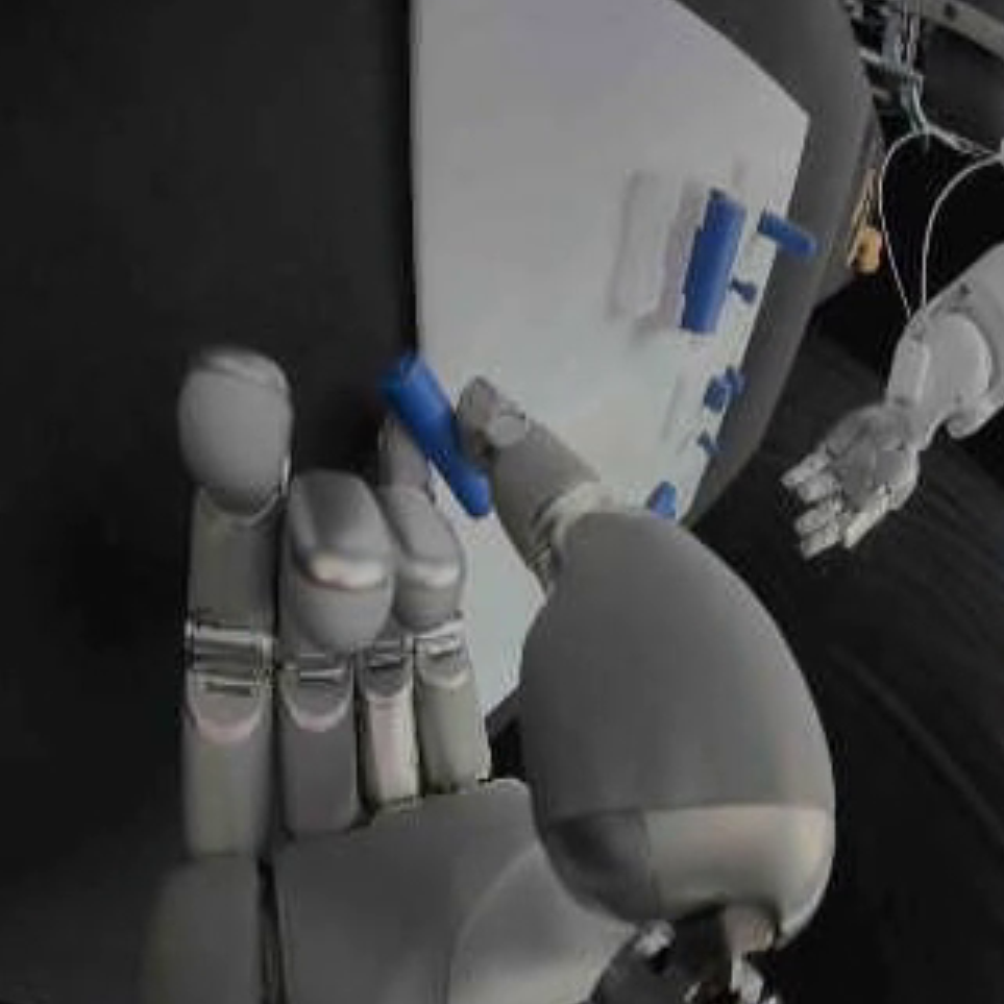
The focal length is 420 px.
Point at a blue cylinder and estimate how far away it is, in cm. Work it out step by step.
Location: (717, 245)
Edges: (693, 329), (728, 199)
Size in pixels = √((728 - 693)² + (329 - 199)²) = 135 px
Actual size ≈ 5.9 cm
Depth = focal length × actual size / size in pixels = 420 × 5.9 / 135 = 18.4 cm
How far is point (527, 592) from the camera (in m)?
0.274
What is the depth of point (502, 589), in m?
0.246
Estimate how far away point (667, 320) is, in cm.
23.1
